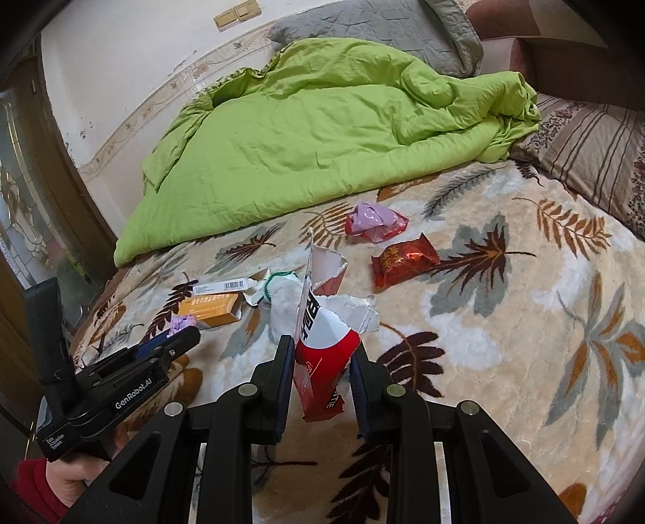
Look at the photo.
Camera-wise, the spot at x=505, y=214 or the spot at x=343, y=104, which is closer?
the spot at x=505, y=214
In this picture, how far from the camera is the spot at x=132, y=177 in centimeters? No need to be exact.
approximately 85 centimetres
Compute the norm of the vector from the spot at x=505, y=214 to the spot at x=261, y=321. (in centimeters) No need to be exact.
approximately 34 centimetres
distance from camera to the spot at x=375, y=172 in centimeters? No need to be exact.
approximately 42 centimetres
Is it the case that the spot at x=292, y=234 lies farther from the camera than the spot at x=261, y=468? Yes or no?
yes
